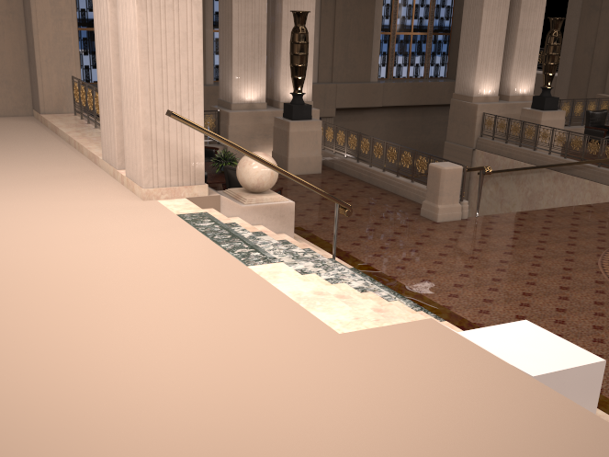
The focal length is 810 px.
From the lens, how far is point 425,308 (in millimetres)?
8712

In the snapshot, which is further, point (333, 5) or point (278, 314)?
point (333, 5)

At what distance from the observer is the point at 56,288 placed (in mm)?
6112

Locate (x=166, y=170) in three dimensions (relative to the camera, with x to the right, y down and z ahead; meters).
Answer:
(-1.49, -0.61, 8.89)

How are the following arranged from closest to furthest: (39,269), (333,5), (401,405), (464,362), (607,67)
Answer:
(401,405)
(464,362)
(39,269)
(607,67)
(333,5)

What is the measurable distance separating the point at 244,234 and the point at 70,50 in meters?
7.01

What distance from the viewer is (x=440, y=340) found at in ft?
17.7

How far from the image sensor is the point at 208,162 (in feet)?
45.2

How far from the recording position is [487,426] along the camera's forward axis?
4277 mm

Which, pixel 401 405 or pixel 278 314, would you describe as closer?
pixel 401 405

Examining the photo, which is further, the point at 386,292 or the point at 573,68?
the point at 573,68

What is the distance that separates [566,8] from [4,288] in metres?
26.4

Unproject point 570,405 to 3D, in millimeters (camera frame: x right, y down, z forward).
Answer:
(1524, 1009, 4541)

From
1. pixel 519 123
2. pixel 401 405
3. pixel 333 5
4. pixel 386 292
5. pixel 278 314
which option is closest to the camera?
pixel 401 405

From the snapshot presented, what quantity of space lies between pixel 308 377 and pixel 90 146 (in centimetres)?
721

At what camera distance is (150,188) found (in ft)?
29.0

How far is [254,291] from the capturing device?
6212mm

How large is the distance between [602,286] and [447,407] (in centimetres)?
586

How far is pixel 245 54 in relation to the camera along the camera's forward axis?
1587cm

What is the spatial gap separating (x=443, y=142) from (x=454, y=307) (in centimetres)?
1907

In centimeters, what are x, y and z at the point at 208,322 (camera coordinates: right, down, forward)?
(-66, 65, 556)

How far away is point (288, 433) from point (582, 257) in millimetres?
7679

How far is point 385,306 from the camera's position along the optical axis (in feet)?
23.2
